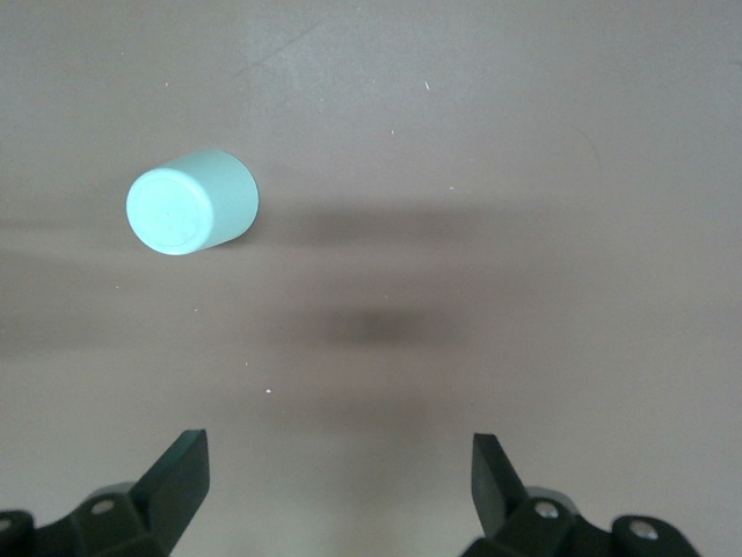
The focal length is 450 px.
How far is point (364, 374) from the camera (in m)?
0.415
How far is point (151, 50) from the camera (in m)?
0.331
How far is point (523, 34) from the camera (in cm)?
32.8
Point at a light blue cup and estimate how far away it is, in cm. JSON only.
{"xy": [189, 205], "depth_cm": 28.3}
